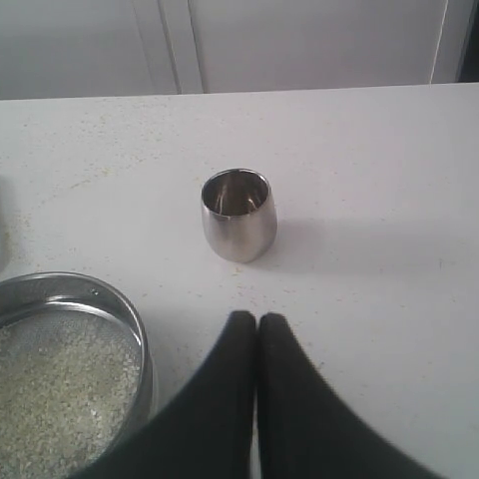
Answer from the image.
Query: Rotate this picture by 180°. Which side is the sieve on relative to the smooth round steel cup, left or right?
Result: right
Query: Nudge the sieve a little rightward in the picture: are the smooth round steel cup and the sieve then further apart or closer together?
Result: closer together
